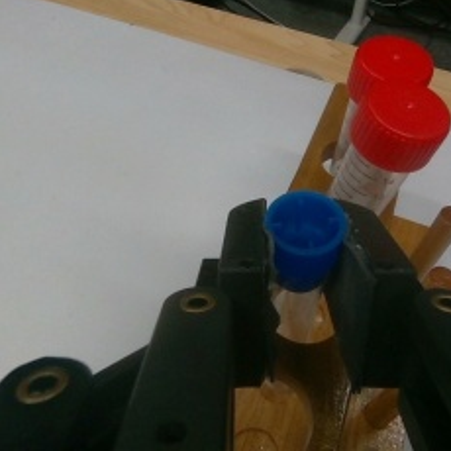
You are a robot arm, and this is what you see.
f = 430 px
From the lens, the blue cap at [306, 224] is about 3 in away.
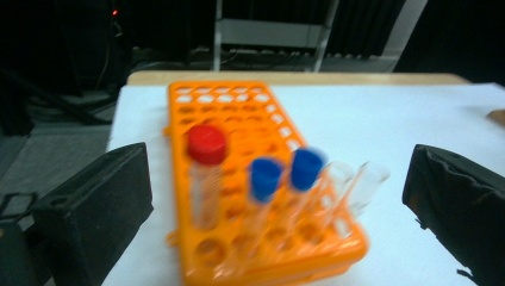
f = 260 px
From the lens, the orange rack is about 11 in away.
